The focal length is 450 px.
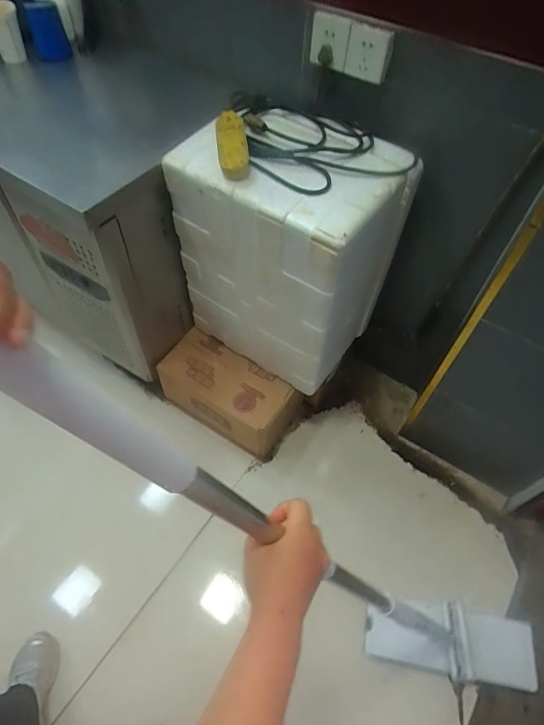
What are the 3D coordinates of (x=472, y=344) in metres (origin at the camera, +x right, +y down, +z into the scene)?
(0.476, -0.043, 1.063)

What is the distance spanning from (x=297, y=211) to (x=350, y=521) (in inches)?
39.01

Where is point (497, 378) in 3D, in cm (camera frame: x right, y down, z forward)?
(55.8, 4.0, 110.4)

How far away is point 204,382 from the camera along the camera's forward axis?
4.412 ft

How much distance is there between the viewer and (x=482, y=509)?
140.2 cm

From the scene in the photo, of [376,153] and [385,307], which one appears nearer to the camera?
[376,153]

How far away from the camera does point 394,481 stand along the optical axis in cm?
145.5

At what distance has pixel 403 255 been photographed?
4.468 feet

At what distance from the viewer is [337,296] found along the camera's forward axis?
39.42 inches

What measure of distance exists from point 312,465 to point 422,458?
0.364 meters

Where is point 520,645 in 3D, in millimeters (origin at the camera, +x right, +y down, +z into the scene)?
(617, 704, 1109)

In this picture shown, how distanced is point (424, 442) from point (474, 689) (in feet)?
2.179

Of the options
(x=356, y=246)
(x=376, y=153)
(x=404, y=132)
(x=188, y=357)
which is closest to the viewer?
(x=356, y=246)

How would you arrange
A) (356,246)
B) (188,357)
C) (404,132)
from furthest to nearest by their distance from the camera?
1. (188,357)
2. (404,132)
3. (356,246)

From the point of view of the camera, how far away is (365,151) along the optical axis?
3.228ft

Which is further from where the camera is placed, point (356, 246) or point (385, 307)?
point (385, 307)

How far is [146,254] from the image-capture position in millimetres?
1084

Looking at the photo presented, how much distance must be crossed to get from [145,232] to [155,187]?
106 mm

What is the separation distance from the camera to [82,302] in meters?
1.240

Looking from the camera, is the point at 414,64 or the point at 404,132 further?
the point at 404,132

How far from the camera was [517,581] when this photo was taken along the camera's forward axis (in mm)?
1280

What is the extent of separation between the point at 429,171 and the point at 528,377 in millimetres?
578

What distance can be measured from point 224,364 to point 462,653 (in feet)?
3.262
